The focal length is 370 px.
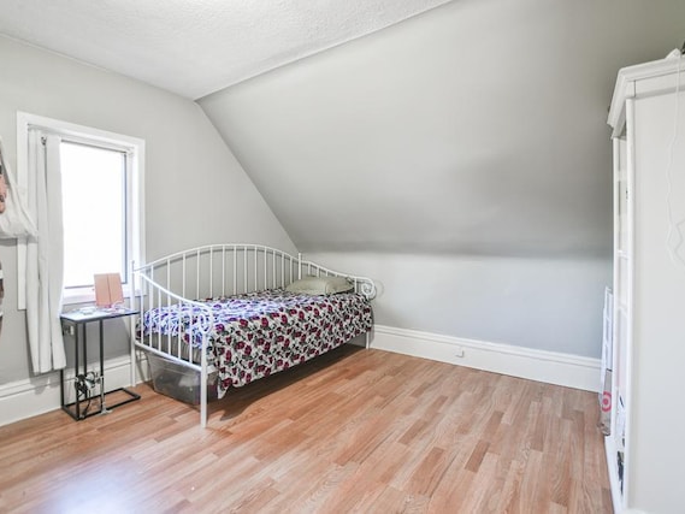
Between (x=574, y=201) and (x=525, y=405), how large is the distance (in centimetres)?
141

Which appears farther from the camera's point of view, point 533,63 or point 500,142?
point 500,142

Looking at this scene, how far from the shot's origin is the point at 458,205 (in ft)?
9.46

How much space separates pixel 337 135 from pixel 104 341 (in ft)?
7.40

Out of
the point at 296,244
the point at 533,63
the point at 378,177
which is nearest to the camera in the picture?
the point at 533,63

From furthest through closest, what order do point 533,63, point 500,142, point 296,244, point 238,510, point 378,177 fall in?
1. point 296,244
2. point 378,177
3. point 500,142
4. point 533,63
5. point 238,510

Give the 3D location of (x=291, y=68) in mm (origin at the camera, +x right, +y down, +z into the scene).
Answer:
(-344, -1282, 2485)

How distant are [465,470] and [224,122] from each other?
308 cm

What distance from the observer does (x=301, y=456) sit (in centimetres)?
187

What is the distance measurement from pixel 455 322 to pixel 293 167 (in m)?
2.02

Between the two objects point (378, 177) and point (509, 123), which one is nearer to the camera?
point (509, 123)

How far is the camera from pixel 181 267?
3.05m

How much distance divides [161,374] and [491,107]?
2802 millimetres

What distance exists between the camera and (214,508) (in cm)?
149

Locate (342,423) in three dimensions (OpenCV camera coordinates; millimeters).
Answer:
(-1, 1006, 2223)

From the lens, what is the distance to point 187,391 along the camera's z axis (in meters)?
2.40

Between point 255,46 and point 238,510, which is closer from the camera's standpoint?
point 238,510

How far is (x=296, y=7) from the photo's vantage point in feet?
6.03

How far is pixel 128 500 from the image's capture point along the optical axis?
152 cm

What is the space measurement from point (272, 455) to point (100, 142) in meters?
2.35

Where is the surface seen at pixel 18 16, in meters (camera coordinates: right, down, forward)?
(-1.70, -1.26, 1.90)

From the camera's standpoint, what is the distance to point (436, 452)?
1928 millimetres

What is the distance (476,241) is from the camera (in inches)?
122
